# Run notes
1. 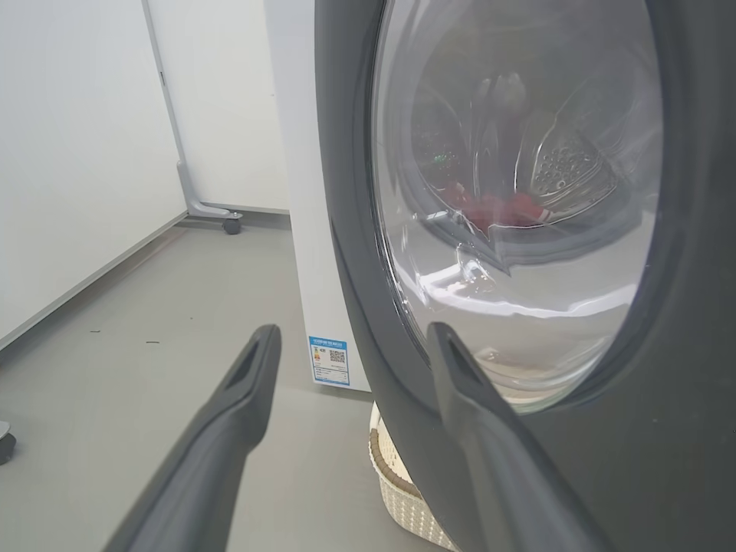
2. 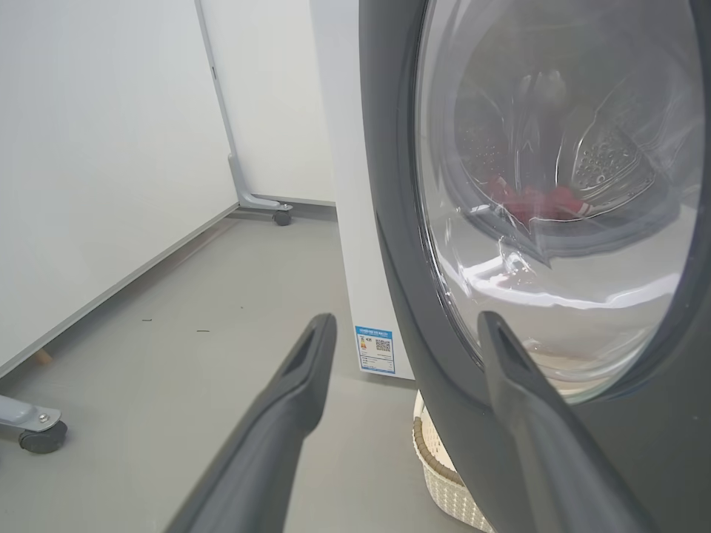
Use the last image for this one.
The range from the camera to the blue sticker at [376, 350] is 58.4 cm.
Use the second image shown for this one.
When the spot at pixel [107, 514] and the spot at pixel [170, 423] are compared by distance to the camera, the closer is the spot at pixel [107, 514].
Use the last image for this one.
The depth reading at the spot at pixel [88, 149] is 74.8 cm.
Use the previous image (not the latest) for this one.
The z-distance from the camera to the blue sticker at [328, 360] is 58.8 cm.
